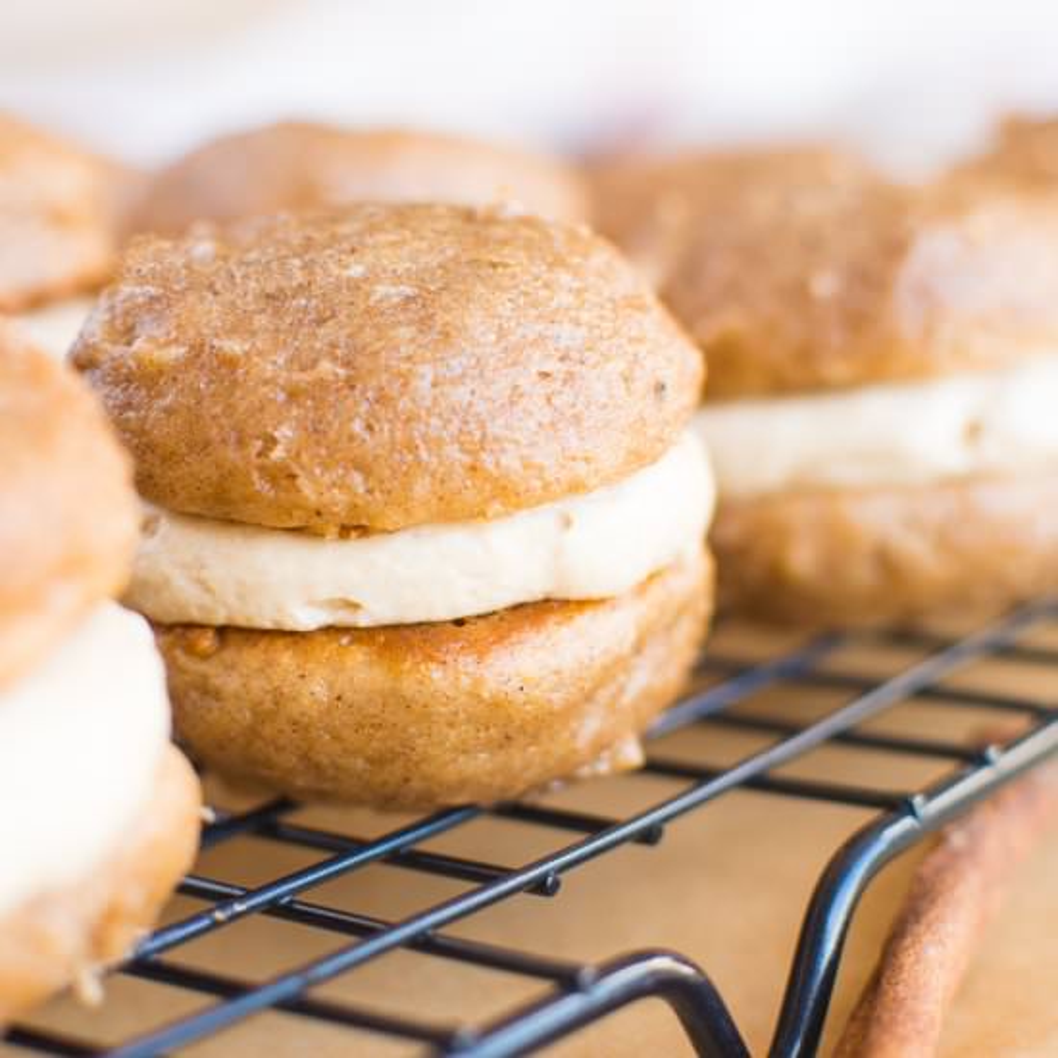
- What length does the white frosting layer near (428, 560) have? No need to be exact. Reply in plain English.
- It's about 6 centimeters long.
- please estimate depth for the golden brown cookie near (385, 366)
No need to be exact. Reply in plain English.
- It's about 23 centimeters away.
- If you measured the golden brown cookie near (385, 366) with a tape, what would you get along its longest side? No need to be exact. Reply in plain English.
- close to 6 centimeters
